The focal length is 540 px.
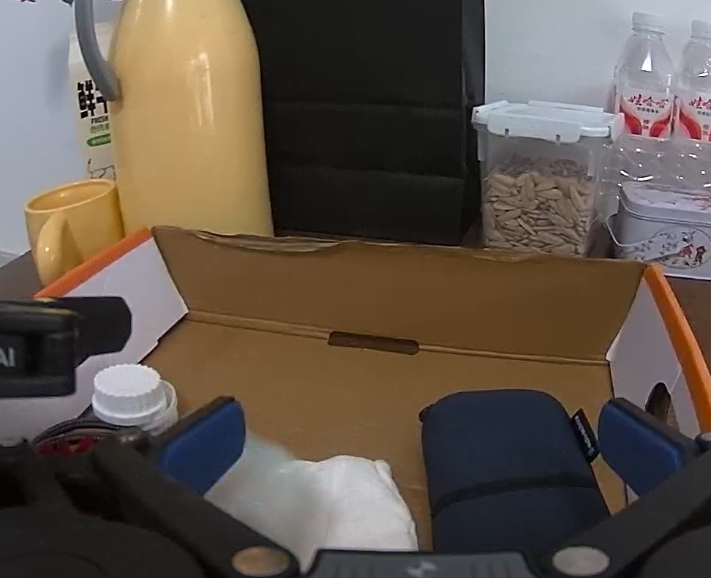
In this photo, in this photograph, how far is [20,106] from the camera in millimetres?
805

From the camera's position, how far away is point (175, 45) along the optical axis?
376 millimetres

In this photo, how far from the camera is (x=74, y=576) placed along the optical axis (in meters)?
0.05

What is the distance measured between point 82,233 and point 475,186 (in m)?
0.36

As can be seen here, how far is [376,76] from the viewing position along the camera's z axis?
46.2 cm

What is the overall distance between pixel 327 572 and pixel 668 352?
21.3 centimetres

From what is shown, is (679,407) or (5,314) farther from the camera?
(679,407)

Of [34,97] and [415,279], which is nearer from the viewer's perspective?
[415,279]

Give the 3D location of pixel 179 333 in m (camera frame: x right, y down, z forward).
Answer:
(-0.124, 0.032, 0.368)

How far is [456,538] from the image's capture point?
0.18 m

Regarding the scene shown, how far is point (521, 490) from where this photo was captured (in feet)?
0.62

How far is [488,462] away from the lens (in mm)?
206

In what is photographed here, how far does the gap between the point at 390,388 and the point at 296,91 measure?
1.064 ft

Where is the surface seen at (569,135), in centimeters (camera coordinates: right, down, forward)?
(16.3, -11.9, 38.5)

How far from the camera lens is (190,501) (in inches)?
2.83

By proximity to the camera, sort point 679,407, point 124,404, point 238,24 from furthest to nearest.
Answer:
point 238,24, point 124,404, point 679,407

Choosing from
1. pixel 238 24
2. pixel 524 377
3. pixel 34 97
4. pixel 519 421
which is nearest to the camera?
pixel 519 421

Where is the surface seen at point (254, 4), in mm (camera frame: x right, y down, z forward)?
(-107, -279, 483)

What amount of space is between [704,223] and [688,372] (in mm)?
267

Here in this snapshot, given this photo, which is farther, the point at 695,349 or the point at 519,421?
the point at 519,421

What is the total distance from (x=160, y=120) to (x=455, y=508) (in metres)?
0.35

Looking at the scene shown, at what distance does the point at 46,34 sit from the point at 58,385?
0.86 m

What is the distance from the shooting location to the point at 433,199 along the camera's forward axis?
48.6 centimetres
